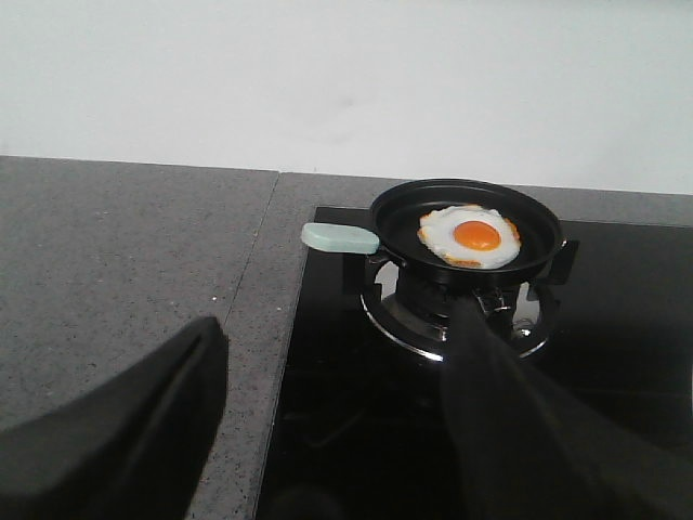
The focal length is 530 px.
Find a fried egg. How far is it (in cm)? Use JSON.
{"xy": [470, 235], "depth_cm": 46.1}
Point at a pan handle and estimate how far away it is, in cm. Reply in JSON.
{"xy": [323, 237], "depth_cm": 37.6}
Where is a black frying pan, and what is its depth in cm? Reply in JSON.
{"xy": [397, 210], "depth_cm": 50.0}
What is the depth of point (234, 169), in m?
0.74
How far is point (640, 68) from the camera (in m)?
0.65
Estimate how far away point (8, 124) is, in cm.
72.7
